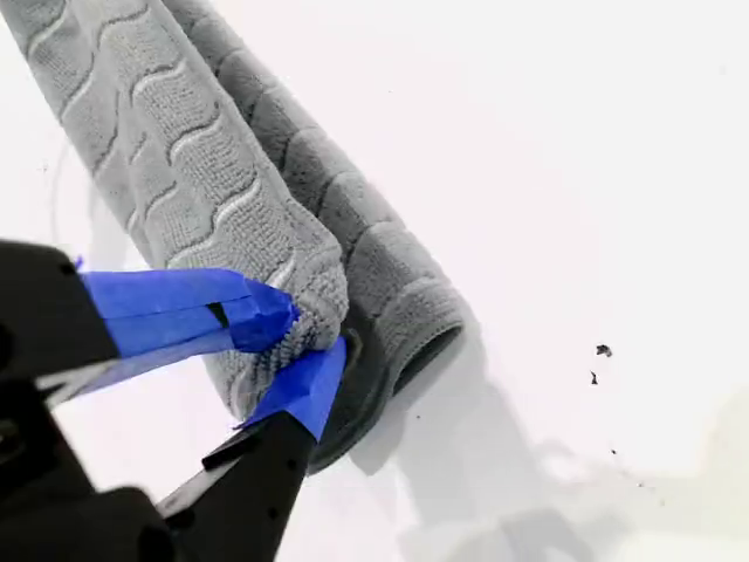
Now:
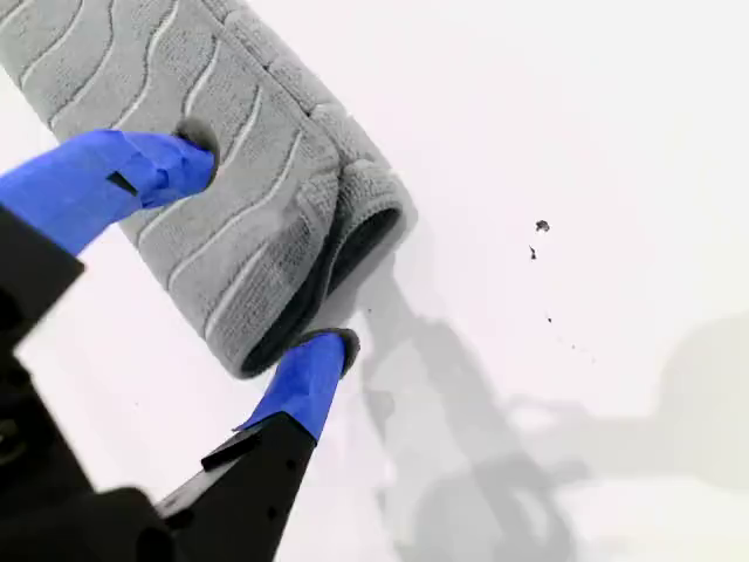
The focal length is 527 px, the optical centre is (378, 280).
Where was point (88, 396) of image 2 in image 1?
[105, 457]
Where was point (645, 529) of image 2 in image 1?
out of view
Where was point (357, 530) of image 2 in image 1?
out of view
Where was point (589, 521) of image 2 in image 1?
out of view
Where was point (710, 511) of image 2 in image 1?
out of view
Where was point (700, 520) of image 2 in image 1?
out of view
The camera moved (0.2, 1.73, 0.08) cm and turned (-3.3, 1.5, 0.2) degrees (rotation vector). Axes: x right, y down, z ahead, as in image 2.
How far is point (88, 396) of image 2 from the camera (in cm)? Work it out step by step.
Match in image 1: (105, 457)
Lens distortion: small
Without the rotation = (105, 457) rotated by (3.3, -1.5, -0.2) degrees = (93, 427)
Disparity in y = 427 − 396 = 31 px
Pixels from centre = 427 − 280 = 147 px
Depth = (focal length × move down − pixels from centre × move ahead) / disparity = (527 × 1.73 − 147 × 0.08) / 31 = (911.71 − 11.76) / 31 = 899.95 / 31 = 29.0 cm
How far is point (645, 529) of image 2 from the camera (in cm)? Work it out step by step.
Match in image 1: out of view, so can't triangulate
Depth ≈ 15.3 cm
